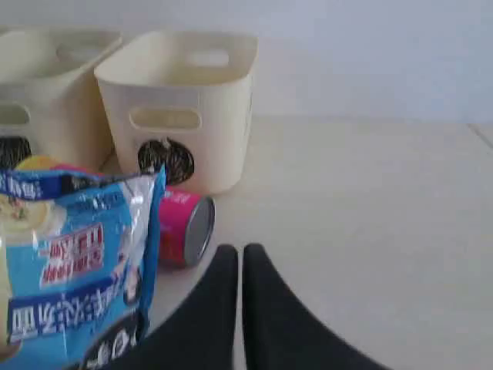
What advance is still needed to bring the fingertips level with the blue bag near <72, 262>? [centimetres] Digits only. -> 10.4
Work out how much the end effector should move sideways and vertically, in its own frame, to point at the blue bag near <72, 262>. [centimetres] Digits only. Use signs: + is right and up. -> (-10.6, -6.7)
